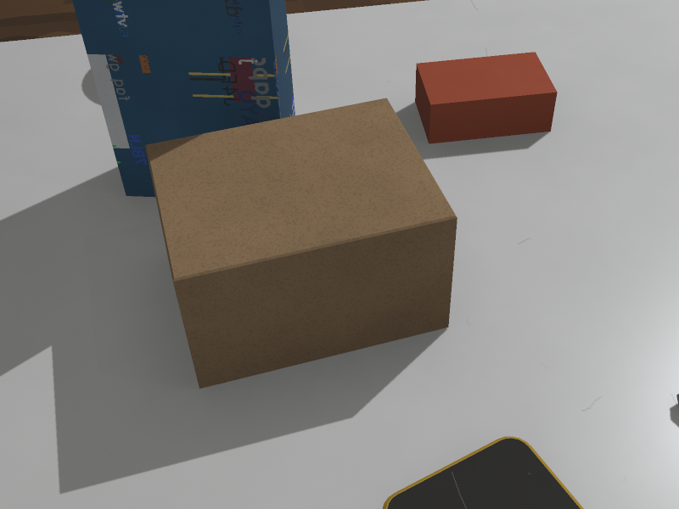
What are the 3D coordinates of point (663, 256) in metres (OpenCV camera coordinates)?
(0.161, 0.001, 0.424)

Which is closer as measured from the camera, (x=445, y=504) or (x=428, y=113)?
(x=445, y=504)

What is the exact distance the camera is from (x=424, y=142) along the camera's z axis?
0.499m

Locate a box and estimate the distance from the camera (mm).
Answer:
(302, 238), 341 mm

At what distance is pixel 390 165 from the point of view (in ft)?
1.223

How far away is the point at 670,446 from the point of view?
34.6cm

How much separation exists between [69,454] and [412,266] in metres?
0.163

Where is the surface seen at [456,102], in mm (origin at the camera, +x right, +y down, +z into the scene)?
(66, -86, 479)

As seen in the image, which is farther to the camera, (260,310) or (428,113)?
(428,113)

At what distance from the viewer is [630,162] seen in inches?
18.83

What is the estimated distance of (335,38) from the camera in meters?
0.587

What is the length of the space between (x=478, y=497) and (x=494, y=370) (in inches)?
2.73

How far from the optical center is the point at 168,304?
413 millimetres

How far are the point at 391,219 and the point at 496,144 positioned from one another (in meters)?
0.171

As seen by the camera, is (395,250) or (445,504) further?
(395,250)

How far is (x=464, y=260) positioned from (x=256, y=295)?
0.127m

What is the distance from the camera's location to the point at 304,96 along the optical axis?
21.16 inches

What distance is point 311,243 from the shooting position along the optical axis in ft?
1.112
